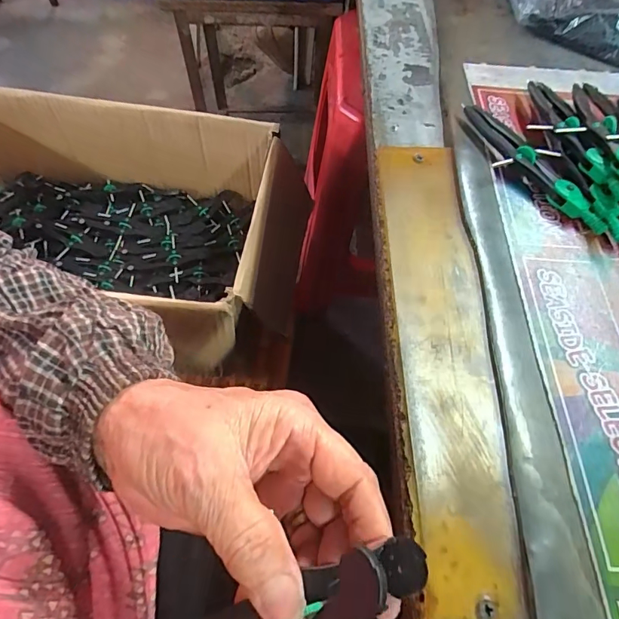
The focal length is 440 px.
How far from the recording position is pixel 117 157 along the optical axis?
643 mm

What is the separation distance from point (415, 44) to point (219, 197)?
0.36 metres

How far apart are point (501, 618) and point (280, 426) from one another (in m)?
0.12

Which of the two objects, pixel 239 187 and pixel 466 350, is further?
pixel 239 187

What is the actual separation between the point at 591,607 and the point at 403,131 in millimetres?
309

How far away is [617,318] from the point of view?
0.27 metres

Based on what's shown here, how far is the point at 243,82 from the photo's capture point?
1.47 m

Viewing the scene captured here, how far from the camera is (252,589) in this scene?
0.17 metres

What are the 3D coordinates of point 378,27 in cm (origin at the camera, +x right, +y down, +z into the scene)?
(7.2, -29.5, 41.9)

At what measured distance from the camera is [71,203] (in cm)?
64.4

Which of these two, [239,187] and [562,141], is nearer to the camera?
[562,141]

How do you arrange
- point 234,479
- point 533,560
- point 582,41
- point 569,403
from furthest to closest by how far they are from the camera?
point 582,41, point 569,403, point 533,560, point 234,479

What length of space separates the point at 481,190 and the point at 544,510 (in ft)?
0.67

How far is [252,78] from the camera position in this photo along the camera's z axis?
1475mm

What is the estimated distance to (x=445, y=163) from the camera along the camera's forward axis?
0.32m

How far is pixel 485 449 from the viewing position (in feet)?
0.75

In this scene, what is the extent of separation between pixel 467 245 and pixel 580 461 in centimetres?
13.5

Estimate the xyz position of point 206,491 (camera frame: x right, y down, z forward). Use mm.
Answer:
(-37, 64, 169)

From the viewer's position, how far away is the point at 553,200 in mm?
301

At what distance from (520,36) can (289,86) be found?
1138mm

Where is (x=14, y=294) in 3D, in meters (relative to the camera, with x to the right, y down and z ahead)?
(-0.174, -0.011, 0.262)

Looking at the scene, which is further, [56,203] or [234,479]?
[56,203]

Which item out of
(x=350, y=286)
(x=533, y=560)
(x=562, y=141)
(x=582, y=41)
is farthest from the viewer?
(x=350, y=286)
